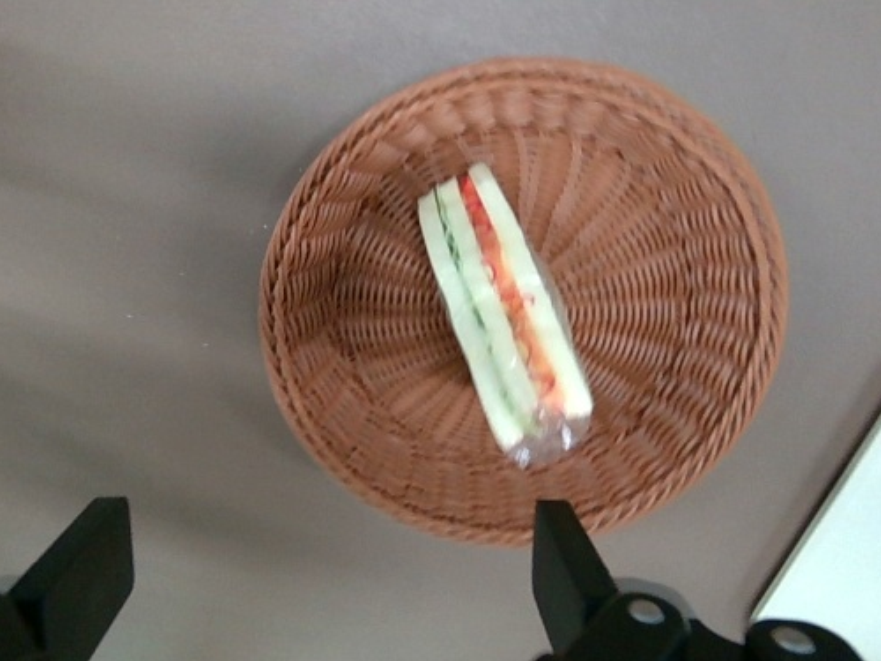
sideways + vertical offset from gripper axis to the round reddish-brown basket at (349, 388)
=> To line the gripper up with the round reddish-brown basket at (349, 388) in its own frame, it should move 1.2cm to the left and 5.8cm down.
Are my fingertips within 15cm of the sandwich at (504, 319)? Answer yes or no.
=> no
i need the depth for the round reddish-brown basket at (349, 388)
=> Along the camera's viewing axis, the round reddish-brown basket at (349, 388) is 44.2cm out.
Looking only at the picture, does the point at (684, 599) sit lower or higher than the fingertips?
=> In the picture, the point at (684, 599) appears lower than the fingertips.
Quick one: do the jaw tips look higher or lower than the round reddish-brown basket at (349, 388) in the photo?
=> The jaw tips are lower in the photo.
